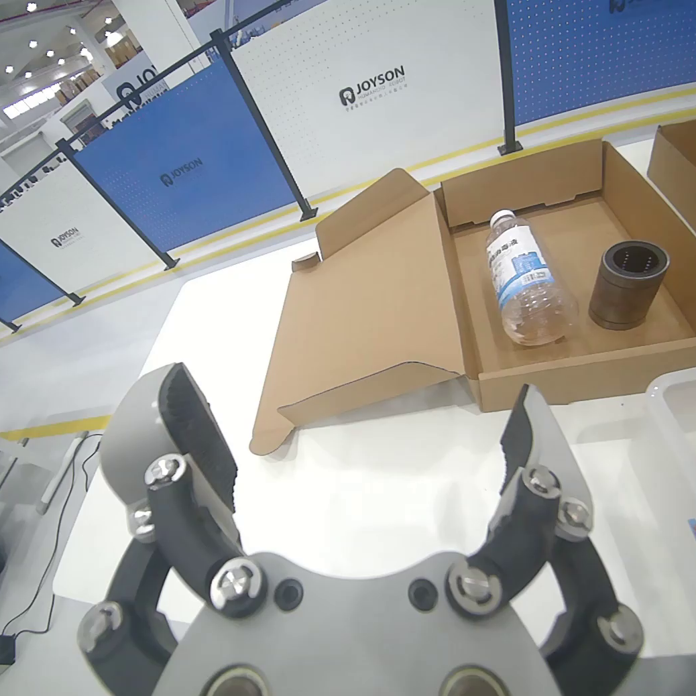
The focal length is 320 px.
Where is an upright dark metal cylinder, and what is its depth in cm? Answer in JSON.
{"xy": [627, 283], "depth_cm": 26.3}
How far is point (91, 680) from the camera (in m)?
1.144
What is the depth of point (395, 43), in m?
1.665
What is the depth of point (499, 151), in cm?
204.5
